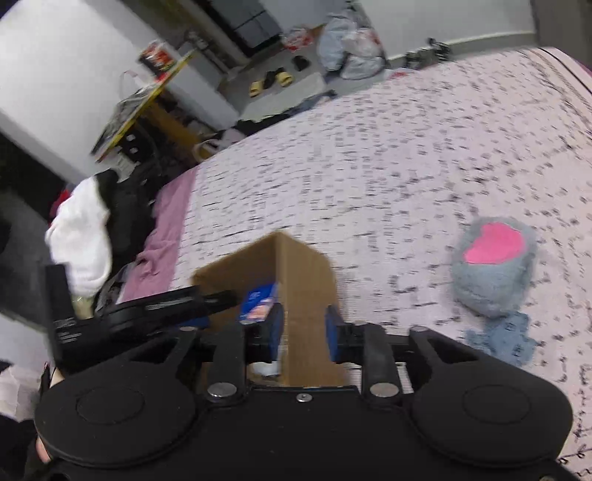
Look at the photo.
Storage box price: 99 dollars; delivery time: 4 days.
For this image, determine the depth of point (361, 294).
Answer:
From where the picture was taken, point (361, 294) is about 30.0 cm away.
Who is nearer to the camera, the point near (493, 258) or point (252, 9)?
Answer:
Between the point near (493, 258) and point (252, 9), the lens is nearest to the point near (493, 258).
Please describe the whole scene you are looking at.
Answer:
Your black gripper is in the foreground, above a surface covered with a pale sheet printed with rows of dark marks. An open cardboard box sits on the sheet, and a soft grey item with a pink patch lies to the right. Behind the sheet there are a cluttered desk, plastic bags and footwear on the floor.
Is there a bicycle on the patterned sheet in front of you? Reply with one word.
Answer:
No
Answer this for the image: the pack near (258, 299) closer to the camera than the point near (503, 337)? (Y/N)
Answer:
N
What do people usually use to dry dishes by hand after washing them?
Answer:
A dish towel
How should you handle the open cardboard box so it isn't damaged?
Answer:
Grip a side gently without crushing it
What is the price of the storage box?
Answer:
99 dollars
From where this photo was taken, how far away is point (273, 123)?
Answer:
Point (273, 123) is at a depth of 140.7 cm.
